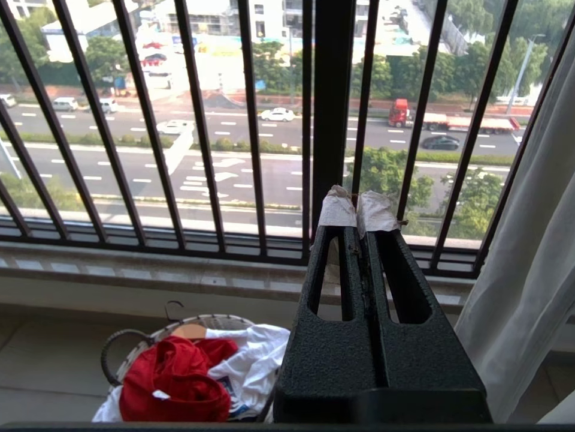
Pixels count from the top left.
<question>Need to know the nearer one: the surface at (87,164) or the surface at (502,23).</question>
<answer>the surface at (502,23)</answer>
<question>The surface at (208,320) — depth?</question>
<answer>roughly 105.1 centimeters</answer>
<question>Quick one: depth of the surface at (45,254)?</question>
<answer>roughly 136.1 centimeters</answer>
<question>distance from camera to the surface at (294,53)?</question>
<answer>roughly 86.9 centimeters</answer>
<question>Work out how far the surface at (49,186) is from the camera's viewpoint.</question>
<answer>roughly 124.4 centimeters</answer>
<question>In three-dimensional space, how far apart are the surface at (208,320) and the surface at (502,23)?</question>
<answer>roughly 95.7 centimeters</answer>
